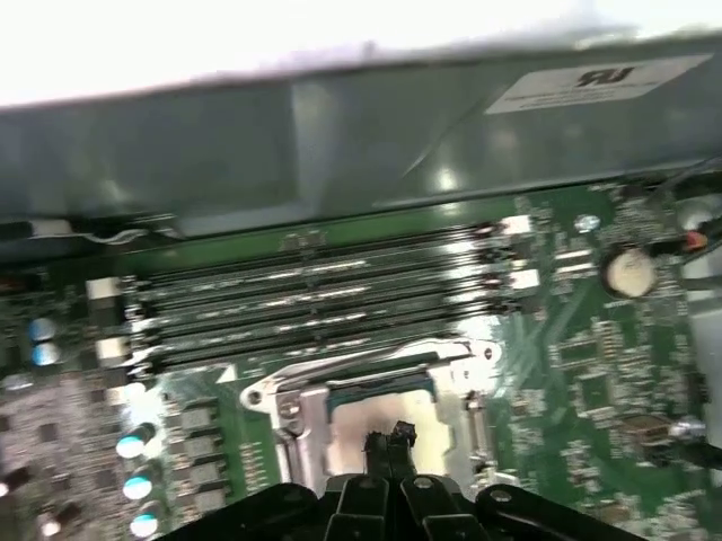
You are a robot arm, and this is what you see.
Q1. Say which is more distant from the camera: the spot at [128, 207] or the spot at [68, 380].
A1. The spot at [68, 380].

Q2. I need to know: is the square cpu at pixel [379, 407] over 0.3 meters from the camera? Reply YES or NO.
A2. NO.

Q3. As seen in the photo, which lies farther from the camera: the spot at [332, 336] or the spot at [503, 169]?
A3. The spot at [332, 336].

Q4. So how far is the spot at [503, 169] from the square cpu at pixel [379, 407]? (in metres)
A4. 0.097 meters.

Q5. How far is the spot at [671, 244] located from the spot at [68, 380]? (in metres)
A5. 0.248 meters.

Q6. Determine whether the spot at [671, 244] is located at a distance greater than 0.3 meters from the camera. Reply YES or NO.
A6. NO.

